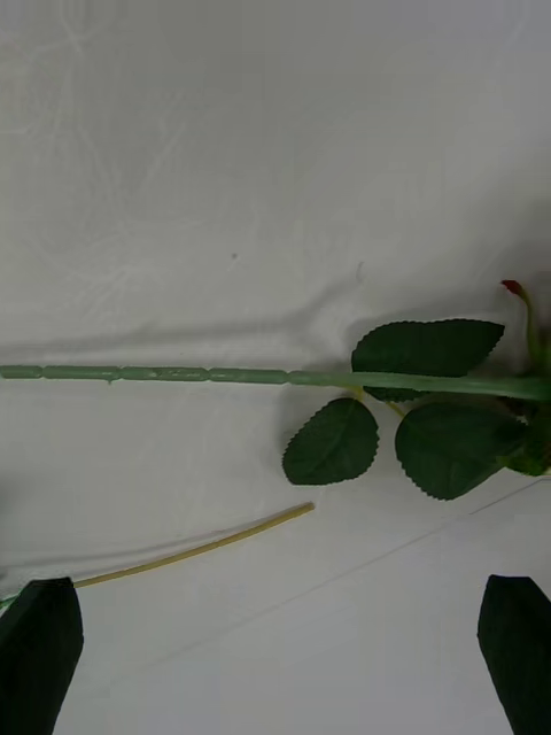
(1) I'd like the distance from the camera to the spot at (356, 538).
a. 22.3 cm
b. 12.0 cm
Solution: a
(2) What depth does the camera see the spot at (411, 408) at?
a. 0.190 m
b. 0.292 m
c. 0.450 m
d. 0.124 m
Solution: a
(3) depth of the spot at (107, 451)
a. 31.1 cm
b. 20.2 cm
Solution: b
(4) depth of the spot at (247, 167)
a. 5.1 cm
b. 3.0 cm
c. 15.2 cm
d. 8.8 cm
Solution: c
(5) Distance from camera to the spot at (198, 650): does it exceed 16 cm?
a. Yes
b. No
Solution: a
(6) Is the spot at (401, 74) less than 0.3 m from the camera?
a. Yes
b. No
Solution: a
